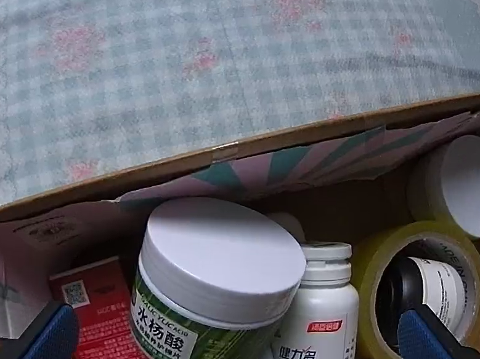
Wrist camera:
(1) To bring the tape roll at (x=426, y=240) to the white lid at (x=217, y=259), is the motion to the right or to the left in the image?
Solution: left
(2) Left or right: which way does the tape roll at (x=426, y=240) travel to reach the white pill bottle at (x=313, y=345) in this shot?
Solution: left
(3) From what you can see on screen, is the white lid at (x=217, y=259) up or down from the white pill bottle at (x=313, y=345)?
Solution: up
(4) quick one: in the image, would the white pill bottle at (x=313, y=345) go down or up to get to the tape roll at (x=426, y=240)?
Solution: up
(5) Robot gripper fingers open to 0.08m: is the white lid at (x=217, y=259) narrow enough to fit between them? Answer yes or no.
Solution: Yes.
